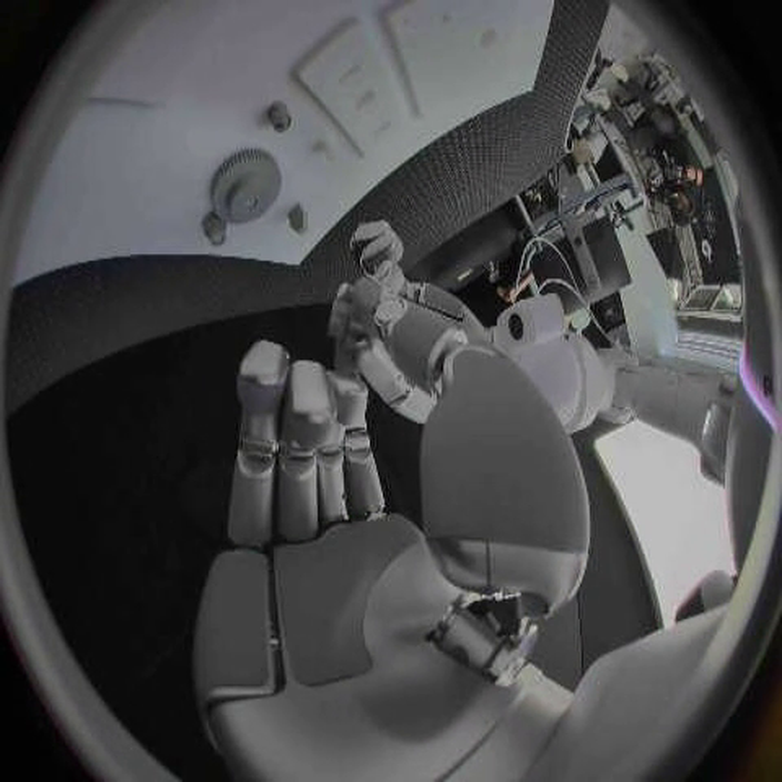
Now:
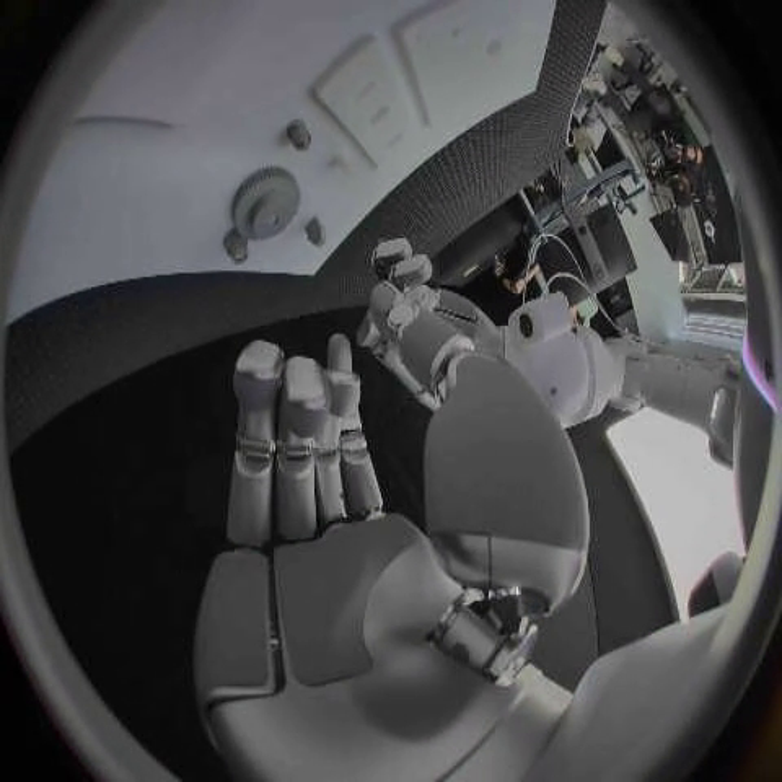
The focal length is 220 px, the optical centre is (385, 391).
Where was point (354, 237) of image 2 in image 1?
[340, 228]
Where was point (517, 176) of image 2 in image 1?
[512, 179]
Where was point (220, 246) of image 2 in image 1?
[199, 228]
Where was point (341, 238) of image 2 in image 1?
[326, 228]
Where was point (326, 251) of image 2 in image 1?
[311, 241]
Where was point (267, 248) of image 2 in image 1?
[247, 232]
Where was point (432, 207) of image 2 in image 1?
[423, 204]
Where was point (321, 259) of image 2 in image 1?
[306, 249]
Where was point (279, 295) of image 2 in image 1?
[262, 284]
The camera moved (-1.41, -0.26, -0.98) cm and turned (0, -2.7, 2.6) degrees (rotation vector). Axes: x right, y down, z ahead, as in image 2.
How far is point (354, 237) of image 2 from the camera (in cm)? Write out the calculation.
Match in image 1: (340, 228)
Lens distortion: too large to triangulate
Depth ≈ 29.7 cm
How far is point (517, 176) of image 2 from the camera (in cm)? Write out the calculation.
Match in image 1: (512, 179)
Lens distortion: too large to triangulate
Depth ≈ 35.6 cm
